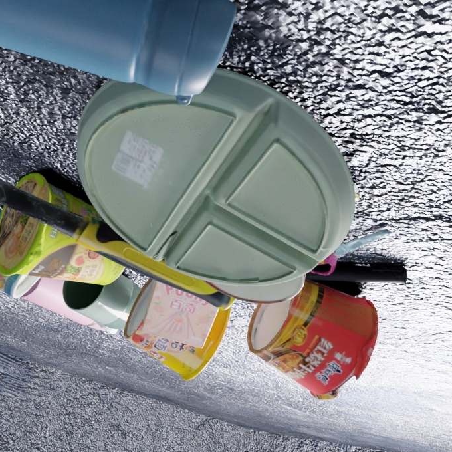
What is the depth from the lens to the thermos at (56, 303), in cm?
104.3
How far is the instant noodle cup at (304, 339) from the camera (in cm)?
74.4
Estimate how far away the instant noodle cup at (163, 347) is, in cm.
87.3
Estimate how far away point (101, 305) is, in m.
0.893
